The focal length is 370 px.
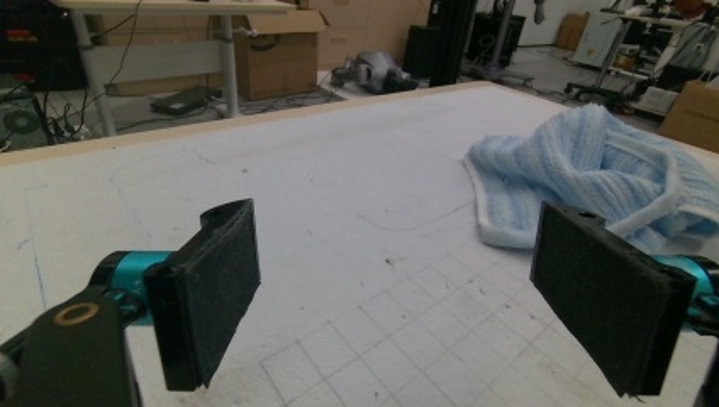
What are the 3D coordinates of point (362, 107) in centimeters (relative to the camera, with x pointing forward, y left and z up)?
(50.4, -0.6, 13.0)

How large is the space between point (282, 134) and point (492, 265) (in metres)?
0.25

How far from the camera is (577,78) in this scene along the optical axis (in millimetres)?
3512

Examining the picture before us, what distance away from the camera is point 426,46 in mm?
2711

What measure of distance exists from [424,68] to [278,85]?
112.8 cm

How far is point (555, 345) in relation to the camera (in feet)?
0.62

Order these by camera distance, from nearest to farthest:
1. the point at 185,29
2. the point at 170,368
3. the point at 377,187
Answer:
the point at 170,368
the point at 377,187
the point at 185,29

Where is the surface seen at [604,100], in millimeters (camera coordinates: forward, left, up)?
(3058, -2072, 852)

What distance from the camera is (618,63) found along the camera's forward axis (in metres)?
3.43

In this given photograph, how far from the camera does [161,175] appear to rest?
0.29 metres

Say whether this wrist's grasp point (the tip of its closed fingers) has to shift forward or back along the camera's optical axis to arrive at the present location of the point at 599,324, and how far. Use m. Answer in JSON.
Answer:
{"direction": "back", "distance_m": 0.038}

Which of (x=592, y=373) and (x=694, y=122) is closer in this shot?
(x=592, y=373)

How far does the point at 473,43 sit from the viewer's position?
11.084 ft

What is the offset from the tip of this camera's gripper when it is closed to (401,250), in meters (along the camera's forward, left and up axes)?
(0.132, -0.018, -0.025)

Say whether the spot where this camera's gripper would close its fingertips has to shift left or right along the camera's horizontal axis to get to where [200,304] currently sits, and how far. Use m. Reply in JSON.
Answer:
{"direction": "left", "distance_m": 0.041}

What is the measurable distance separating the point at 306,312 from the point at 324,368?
0.03 m

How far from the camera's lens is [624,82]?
3272 mm

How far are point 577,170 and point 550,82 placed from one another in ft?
11.62

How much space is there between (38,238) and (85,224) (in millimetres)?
24

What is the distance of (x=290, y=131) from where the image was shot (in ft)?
1.31

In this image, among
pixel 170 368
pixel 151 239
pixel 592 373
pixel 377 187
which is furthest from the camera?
pixel 377 187

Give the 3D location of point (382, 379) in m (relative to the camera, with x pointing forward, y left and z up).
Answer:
(0.165, -0.011, -0.080)

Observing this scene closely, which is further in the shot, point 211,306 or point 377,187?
point 377,187

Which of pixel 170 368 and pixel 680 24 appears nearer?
pixel 170 368

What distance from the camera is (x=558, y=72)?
3.68 metres

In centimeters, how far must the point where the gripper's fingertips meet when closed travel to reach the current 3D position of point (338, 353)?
9.1

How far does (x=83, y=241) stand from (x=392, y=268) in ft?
0.62
